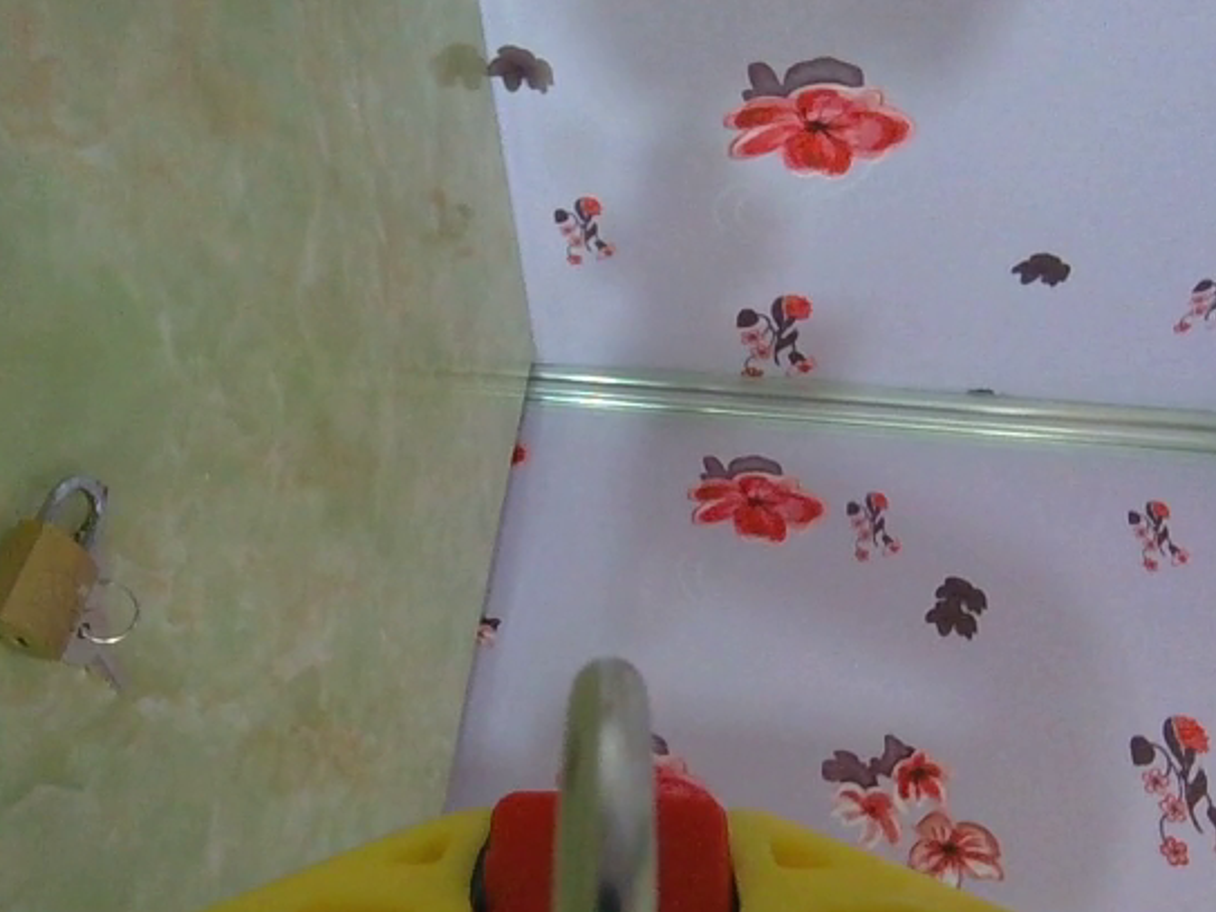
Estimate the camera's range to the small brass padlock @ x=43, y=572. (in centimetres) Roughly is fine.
about 20 cm
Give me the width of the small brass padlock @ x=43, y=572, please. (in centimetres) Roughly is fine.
about 2 cm
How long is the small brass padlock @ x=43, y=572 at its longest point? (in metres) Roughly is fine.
about 0.04 m
